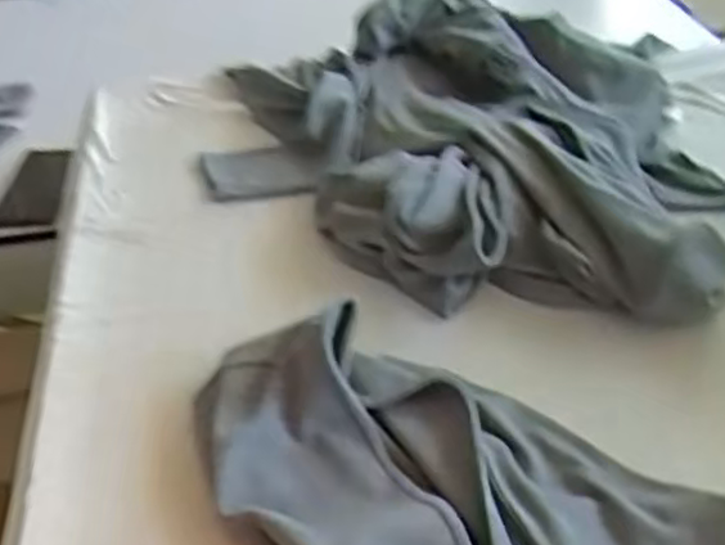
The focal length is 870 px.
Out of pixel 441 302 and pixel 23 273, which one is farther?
pixel 23 273

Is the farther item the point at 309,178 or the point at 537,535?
the point at 309,178

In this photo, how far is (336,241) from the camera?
2.566 feet

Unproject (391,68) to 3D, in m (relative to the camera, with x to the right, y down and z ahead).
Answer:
(0.034, -0.239, 1.019)

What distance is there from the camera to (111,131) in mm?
965

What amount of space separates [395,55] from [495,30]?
0.123 metres

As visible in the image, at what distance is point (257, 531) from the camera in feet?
1.741

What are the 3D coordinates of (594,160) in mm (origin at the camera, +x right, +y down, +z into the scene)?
(217, -105, 802)

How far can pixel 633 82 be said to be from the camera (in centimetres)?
89.7

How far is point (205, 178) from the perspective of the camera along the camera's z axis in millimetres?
877

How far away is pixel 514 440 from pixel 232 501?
0.194 metres

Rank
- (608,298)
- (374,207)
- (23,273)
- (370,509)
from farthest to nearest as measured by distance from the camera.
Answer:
1. (23,273)
2. (374,207)
3. (608,298)
4. (370,509)

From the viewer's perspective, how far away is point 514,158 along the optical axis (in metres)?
0.781

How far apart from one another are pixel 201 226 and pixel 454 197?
25.3 centimetres

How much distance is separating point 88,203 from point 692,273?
0.559 m

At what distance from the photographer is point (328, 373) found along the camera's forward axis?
0.588 metres

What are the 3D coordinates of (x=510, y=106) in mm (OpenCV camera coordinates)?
(154, -173, 895)

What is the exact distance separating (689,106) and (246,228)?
583mm

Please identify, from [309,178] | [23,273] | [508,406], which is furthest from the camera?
[23,273]

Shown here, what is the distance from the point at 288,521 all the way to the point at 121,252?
362 mm

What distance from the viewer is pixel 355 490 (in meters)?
0.559

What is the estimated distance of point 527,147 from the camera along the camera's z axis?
2.602ft

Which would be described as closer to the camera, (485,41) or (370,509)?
(370,509)
